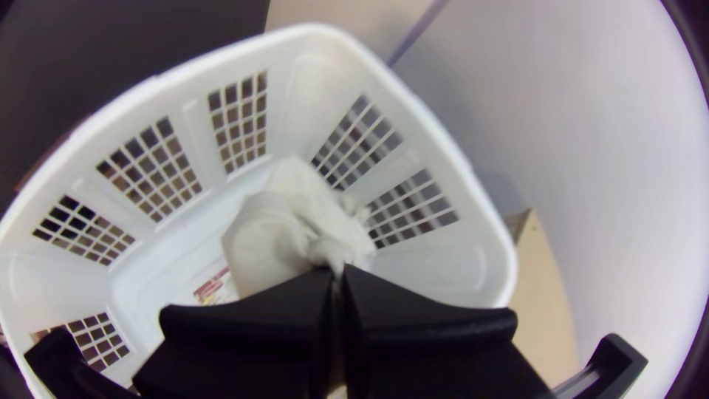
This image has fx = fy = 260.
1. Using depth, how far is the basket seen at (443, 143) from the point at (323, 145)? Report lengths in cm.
Roughly 19.8 cm.
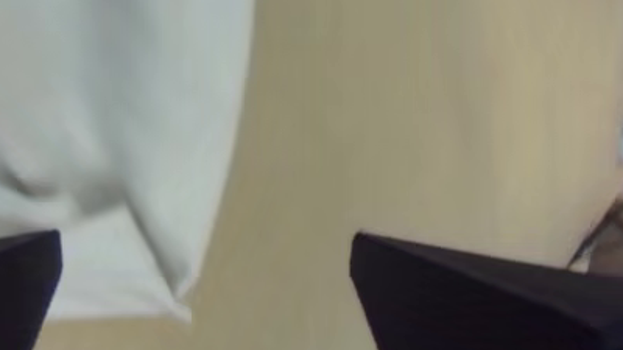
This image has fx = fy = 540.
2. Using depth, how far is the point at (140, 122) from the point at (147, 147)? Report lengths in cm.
Roughly 1.0 cm.
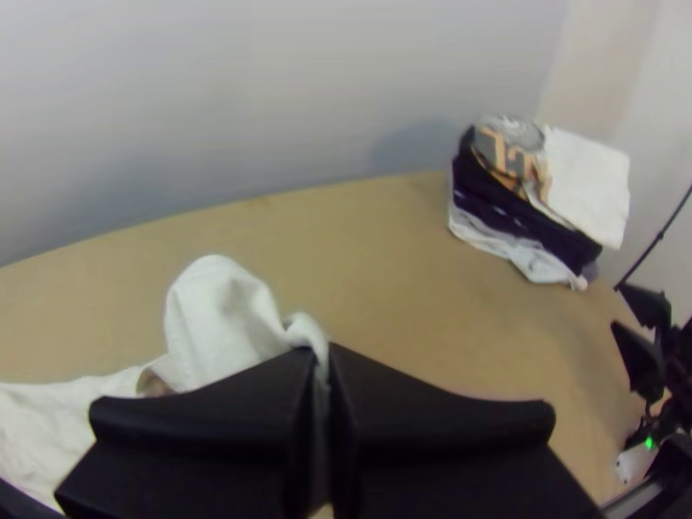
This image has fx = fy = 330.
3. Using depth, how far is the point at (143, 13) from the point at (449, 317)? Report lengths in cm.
Roughly 63.4 cm.
